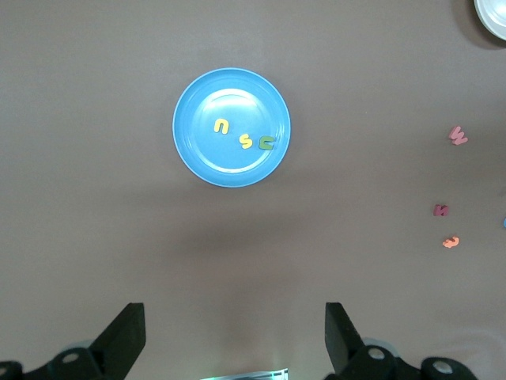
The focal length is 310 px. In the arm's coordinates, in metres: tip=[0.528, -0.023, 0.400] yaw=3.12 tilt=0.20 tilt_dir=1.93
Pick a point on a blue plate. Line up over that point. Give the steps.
Blue plate: pixel (231, 123)
Where the gripper would land: (232, 167)
Gap right in the picture ≈ 0.000 m
Gap up in the picture ≈ 0.078 m
Picture right, in the arm's axes = (cos(yaw), sin(yaw)) = (cos(3.12), sin(3.12)) = (-1.000, 0.022)
Picture up, in the arm's axes = (-sin(yaw), cos(yaw)) = (-0.022, -1.000)
Move = gap right × picture right + gap up × picture up = 0.000 × (-1.000, 0.022) + 0.078 × (-0.022, -1.000) = (-0.002, -0.078) m
Goal = tip + move = (0.528, -0.023) + (-0.002, -0.078) = (0.526, -0.101) m
Distance to move = √((-0.002)² + (-0.078)²) = 0.078 m
Lined up before the move (within 0.02 m)? 0.078 ≥ 0.02, so no
